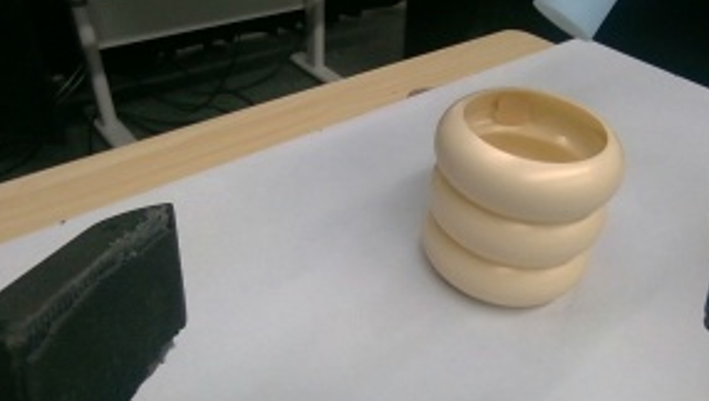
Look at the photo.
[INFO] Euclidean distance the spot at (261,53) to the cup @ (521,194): 201 centimeters
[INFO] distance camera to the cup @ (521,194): 26 centimeters
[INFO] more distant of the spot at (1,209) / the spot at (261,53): the spot at (261,53)
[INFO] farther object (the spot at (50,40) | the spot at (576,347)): the spot at (50,40)
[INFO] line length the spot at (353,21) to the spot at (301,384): 237 centimeters
